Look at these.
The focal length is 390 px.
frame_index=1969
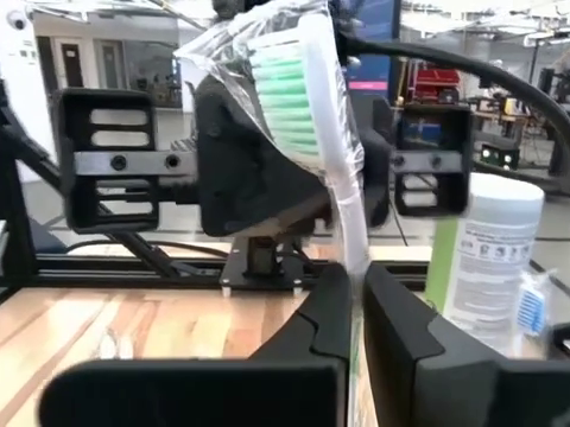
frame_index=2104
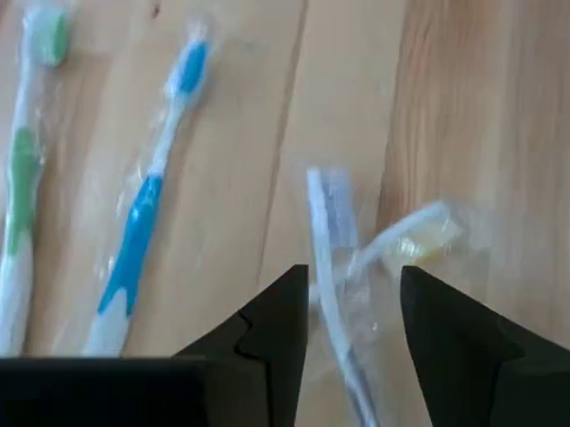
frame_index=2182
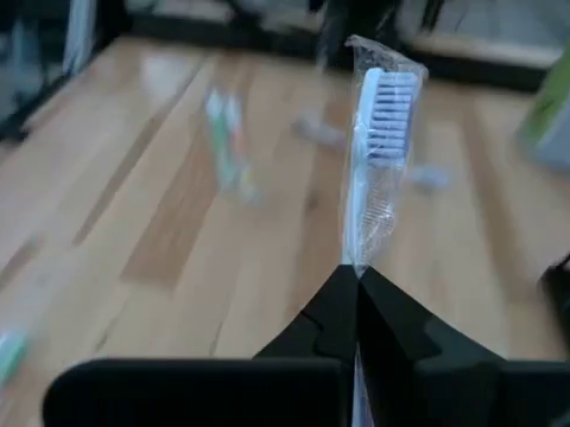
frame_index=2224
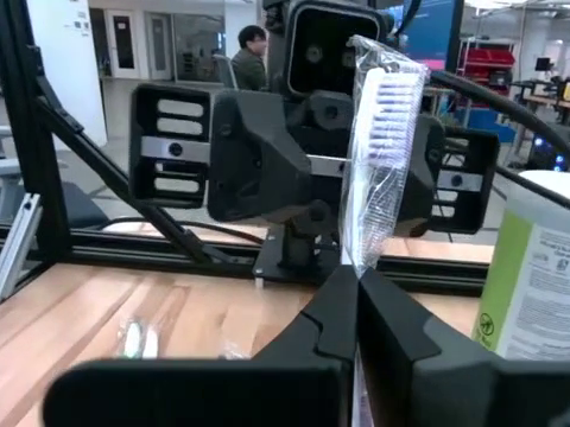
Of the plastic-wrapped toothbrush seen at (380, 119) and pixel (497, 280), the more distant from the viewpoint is pixel (497, 280).
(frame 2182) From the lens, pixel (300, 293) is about 30.8 centimeters away.
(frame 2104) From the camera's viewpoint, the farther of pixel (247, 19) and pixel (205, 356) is pixel (247, 19).
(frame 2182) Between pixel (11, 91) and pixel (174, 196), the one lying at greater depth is pixel (11, 91).
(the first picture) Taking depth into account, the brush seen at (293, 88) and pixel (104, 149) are 11.3 centimeters apart.
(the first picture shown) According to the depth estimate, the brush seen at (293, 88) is 9.3 centimeters from the camera.
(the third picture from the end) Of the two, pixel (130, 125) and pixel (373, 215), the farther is pixel (130, 125).
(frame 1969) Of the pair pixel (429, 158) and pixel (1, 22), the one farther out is pixel (1, 22).
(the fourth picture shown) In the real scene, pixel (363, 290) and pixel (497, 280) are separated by 34.9 centimeters, point to point.
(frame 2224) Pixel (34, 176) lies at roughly 53.6 centimeters from the camera.
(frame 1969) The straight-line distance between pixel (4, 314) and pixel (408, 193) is 56.7 centimeters.
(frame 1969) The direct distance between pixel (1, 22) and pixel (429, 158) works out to 413.4 centimeters.
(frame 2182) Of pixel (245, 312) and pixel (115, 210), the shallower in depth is pixel (245, 312).
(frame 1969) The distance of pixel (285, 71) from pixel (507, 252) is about 37.1 centimeters.
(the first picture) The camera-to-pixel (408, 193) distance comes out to 19.9 centimeters.
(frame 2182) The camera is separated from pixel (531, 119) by 42.8 centimeters.
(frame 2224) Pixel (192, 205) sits 20.3 centimeters from the camera.
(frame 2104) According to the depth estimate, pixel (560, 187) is 13.5 centimeters from the camera.
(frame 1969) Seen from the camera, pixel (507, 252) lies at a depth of 37.6 centimeters.
